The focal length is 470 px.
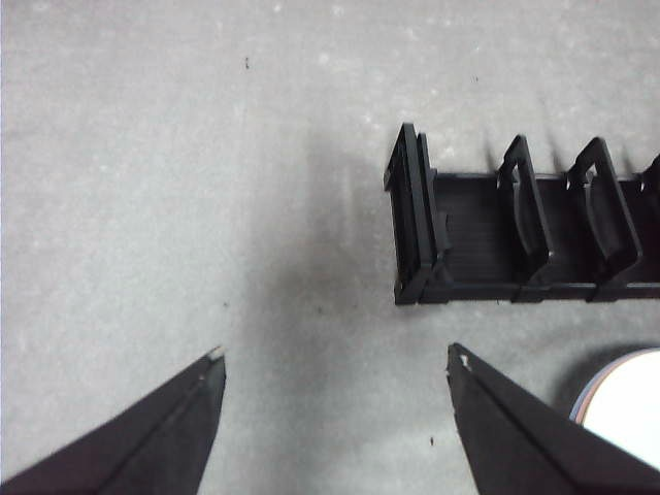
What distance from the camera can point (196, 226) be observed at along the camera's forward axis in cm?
39.2

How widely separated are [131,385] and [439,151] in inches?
12.98

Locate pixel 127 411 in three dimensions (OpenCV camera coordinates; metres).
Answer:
(-0.040, 0.031, 0.090)

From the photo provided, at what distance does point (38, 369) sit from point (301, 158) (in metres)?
0.265

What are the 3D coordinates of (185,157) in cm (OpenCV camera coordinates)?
(-13.7, -8.1, 42.0)

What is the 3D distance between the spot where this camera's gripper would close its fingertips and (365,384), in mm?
237

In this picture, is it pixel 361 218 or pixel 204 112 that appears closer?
pixel 361 218

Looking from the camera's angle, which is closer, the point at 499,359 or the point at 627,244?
the point at 627,244

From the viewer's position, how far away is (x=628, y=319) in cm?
38.9

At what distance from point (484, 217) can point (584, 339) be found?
127mm

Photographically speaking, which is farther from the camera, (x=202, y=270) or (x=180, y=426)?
(x=202, y=270)

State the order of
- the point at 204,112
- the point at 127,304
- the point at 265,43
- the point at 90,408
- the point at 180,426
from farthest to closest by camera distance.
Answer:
1. the point at 265,43
2. the point at 204,112
3. the point at 127,304
4. the point at 90,408
5. the point at 180,426

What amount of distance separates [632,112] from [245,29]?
414 millimetres

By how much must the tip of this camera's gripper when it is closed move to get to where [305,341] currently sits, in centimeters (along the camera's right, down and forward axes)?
(-2.6, 4.2, 23.5)

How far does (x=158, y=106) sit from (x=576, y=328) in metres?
0.418

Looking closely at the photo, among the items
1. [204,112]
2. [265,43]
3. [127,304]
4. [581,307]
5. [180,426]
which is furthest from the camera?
[265,43]

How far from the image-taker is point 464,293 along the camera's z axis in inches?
14.57

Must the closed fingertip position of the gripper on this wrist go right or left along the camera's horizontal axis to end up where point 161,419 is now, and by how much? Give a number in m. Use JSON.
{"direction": "left", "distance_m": 0.034}

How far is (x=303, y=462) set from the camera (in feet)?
1.057

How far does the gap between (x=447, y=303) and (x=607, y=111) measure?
0.288m

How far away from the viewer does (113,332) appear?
349 mm

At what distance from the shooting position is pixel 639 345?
1.247ft

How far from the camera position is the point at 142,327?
0.353 meters

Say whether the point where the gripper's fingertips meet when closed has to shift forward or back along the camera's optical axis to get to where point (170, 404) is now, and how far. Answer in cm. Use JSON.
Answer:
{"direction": "back", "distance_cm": 3.2}

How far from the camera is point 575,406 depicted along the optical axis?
1.106ft

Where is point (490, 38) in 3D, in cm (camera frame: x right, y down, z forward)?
(16.9, -23.2, 52.1)

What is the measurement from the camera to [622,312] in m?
0.392
